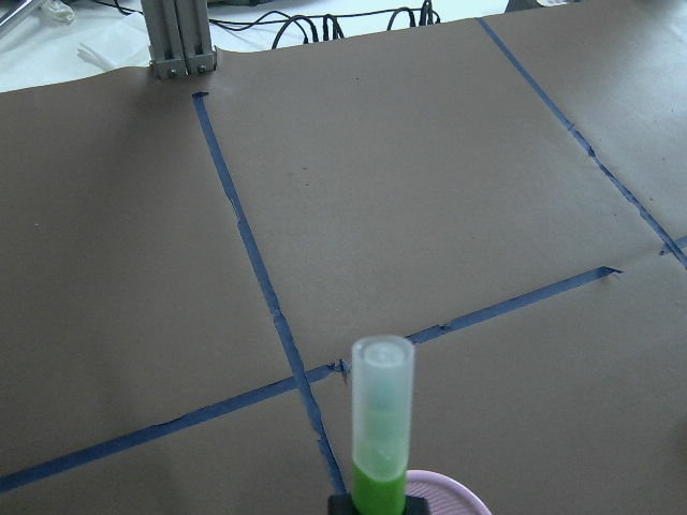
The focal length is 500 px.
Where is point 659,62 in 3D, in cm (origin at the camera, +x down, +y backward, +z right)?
(-26.8, -67.2, 42.7)

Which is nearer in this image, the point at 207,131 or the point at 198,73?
the point at 207,131

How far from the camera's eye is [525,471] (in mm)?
369

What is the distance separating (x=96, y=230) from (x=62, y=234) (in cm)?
2.7

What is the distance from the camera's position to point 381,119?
1.825 feet

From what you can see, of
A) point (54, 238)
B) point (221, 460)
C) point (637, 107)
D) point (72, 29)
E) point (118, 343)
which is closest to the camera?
point (221, 460)

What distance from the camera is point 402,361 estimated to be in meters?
0.14

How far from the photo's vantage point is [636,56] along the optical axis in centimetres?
67.5

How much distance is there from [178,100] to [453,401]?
414 millimetres

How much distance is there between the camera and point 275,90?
562mm

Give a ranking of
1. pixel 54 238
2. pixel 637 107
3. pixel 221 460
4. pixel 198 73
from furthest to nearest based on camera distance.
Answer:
pixel 637 107 > pixel 198 73 > pixel 54 238 > pixel 221 460

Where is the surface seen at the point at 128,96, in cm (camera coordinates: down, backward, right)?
(-17.6, -53.3, -23.1)

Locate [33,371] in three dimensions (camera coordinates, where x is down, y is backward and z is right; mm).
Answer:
(83, -371, -232)

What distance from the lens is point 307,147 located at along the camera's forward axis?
0.52 metres

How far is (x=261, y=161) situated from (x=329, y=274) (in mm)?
147

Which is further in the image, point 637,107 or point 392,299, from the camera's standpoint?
point 637,107

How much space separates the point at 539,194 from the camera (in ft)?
1.71

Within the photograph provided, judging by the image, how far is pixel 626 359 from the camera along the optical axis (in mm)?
426

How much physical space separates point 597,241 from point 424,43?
13.09 inches

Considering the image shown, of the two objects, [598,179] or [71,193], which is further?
[598,179]

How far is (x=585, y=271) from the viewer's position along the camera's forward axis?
0.47 m

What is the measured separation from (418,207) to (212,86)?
0.27 metres

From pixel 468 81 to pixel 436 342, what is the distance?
1.157 ft
